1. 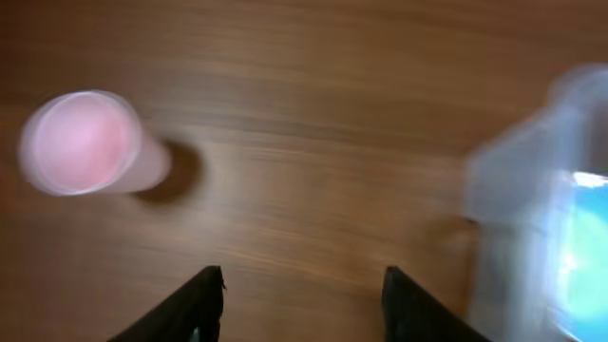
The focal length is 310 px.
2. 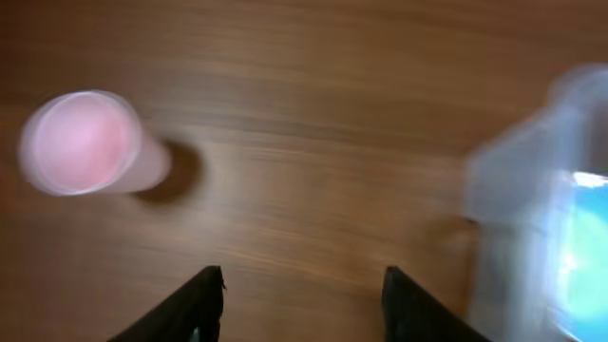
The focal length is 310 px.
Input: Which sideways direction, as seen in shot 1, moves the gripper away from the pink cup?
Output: right
